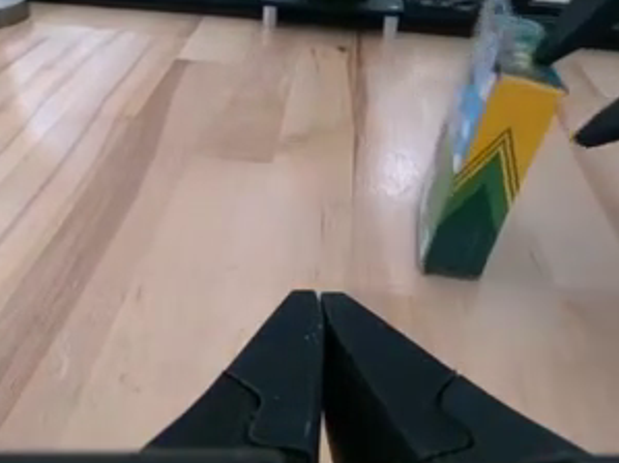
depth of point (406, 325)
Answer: 27.9 centimeters
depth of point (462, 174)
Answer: 27.8 centimeters
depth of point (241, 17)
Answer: 60.6 centimeters
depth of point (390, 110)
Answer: 45.6 centimeters
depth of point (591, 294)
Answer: 30.7 centimeters
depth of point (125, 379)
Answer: 24.0 centimeters
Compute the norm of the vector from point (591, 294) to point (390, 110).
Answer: 19.9 centimeters
